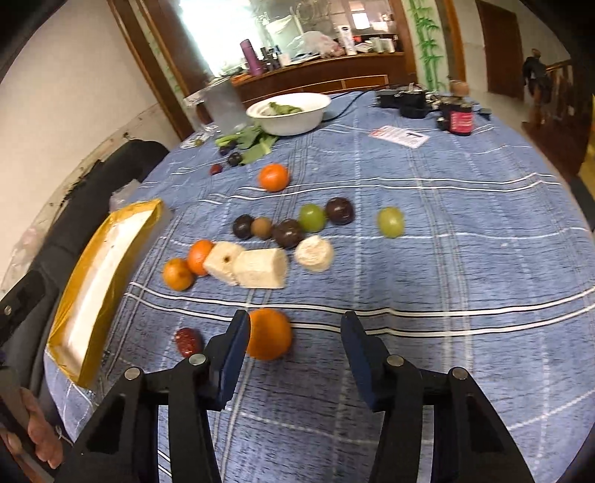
**If you measured from the camera, would the red date located at (189, 339) or pixel (102, 299) be closer? Reply in plain English.**
The nearer one is the red date located at (189, 339).

**Please identify which of the blue checked tablecloth located at (465, 260) and pixel (348, 407) is nearest the camera. Reply in plain English.**
Pretty sure it's pixel (348, 407).

**which one closer to camera, pixel (335, 158) or the orange located at (268, 333)? Reply in plain English.**
the orange located at (268, 333)

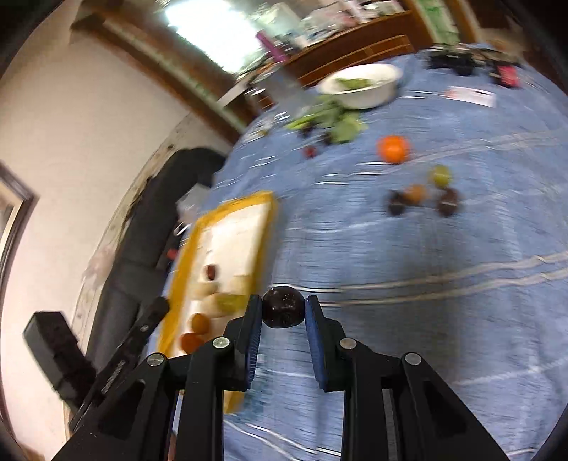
**If you measured from the camera, would pixel (233, 106) or the tray located at (185, 262) be closer? Reply in plain English.**
The nearer one is the tray located at (185, 262).

**Please identify which of pixel (285, 232) and the green fruit located at (440, 176) is nearest the camera. Reply in plain English.**
Pretty sure it's the green fruit located at (440, 176).

**which one closer to camera, pixel (241, 239) or the blue checked tablecloth located at (444, 284)? Reply in plain English.**
the blue checked tablecloth located at (444, 284)

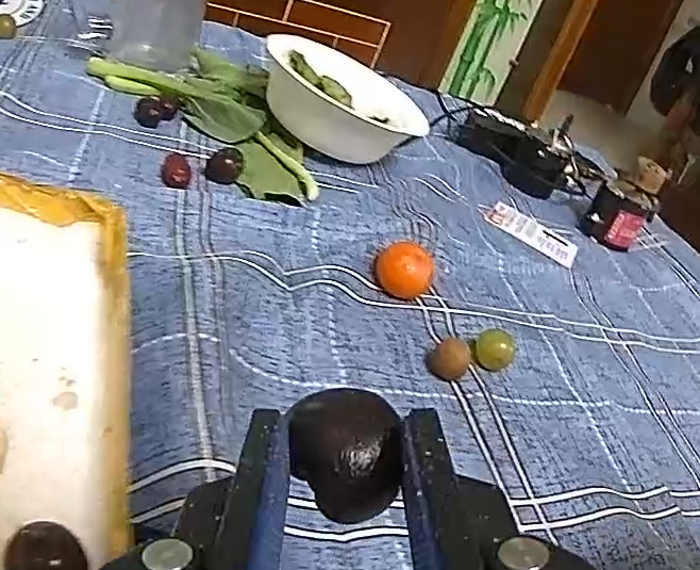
**If you measured from the camera, would pixel (661, 75) or pixel (77, 477) be closer? Reply in plain English.**
The nearer one is pixel (77, 477).

**Please identify which of pixel (64, 230) and pixel (5, 353) is nearest the camera. Reply in plain English.**
Pretty sure it's pixel (5, 353).

**which one closer to camera, pixel (339, 26) or pixel (672, 241)? Reply in plain English.**
pixel (672, 241)

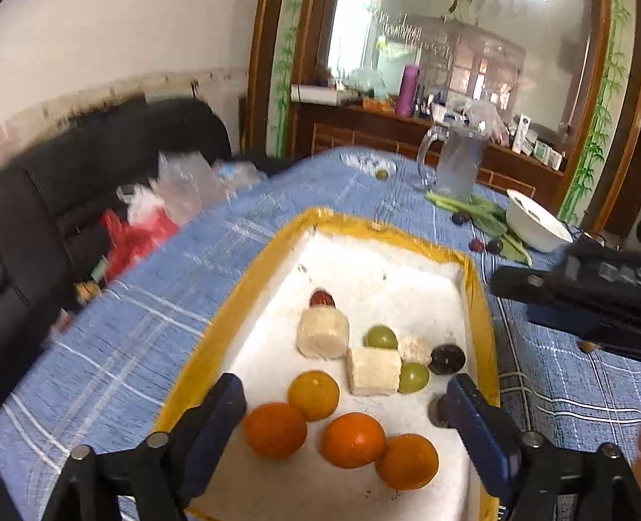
**If you measured from the camera, would the yellow-rimmed tray located at (249, 303) or pixel (393, 91) be closer? Reply in plain English.**
The nearer one is the yellow-rimmed tray located at (249, 303).

**Please identify which of pixel (427, 127) and pixel (533, 386) is nearest the camera. Reply in plain English.**
Pretty sure it's pixel (533, 386).

**which one closer to camera, pixel (98, 316) or pixel (592, 215)? Reply in plain English.**
pixel (98, 316)

